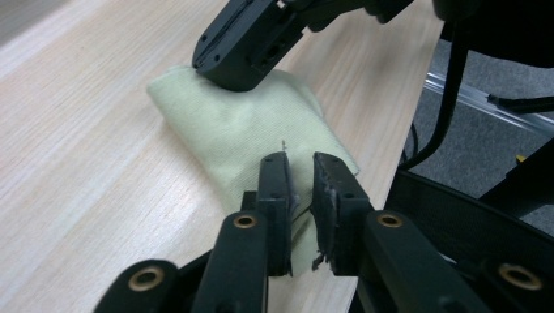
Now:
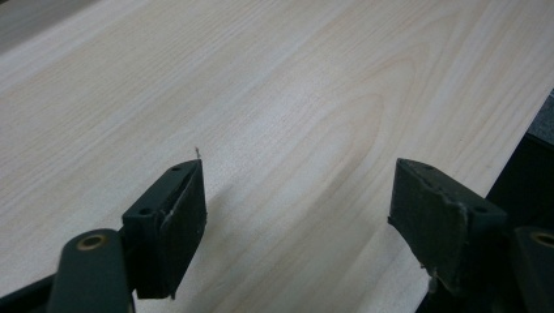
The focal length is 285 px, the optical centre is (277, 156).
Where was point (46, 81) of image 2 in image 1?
out of view
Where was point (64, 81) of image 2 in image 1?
out of view
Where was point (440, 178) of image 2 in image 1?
on the gripper
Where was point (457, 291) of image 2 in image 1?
on the gripper
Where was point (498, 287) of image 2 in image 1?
on the gripper
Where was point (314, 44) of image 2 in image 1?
[57, 263]
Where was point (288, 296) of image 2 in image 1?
out of view
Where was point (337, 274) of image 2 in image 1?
out of view
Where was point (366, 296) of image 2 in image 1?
out of view
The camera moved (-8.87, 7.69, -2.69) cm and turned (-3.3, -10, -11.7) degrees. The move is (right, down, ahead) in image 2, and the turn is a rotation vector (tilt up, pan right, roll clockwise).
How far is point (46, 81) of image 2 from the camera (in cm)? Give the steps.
Same point in image 1: out of view, so can't triangulate
Estimated depth ~ 13.3 cm
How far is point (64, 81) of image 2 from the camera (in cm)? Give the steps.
Same point in image 1: out of view, so can't triangulate
Estimated depth ~ 13.4 cm
